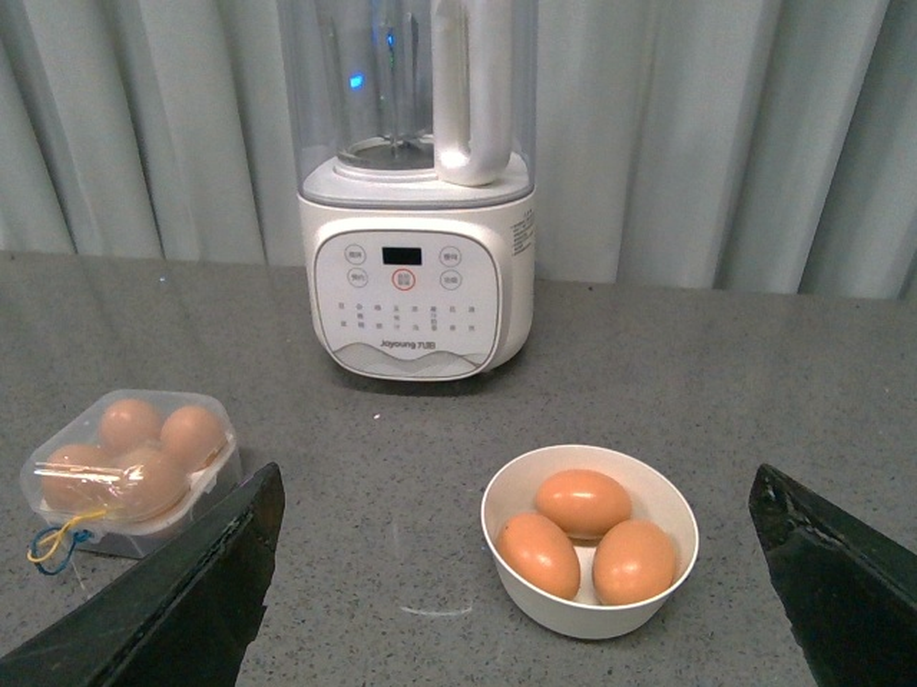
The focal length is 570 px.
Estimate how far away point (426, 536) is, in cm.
36.6
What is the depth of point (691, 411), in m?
0.480
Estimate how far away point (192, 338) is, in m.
0.603
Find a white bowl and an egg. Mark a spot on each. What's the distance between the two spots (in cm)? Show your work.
White bowl: at (581, 619), depth ≈ 28.4 cm
Egg: at (533, 544), depth ≈ 31.0 cm
Difference across the image ≈ 3.5 cm
Depth difference = 31.0 − 28.4 = 2.6 cm
Total distance = √(difference across the image² + depth difference²) = √(3.5² + 2.6²) = 4.4 cm
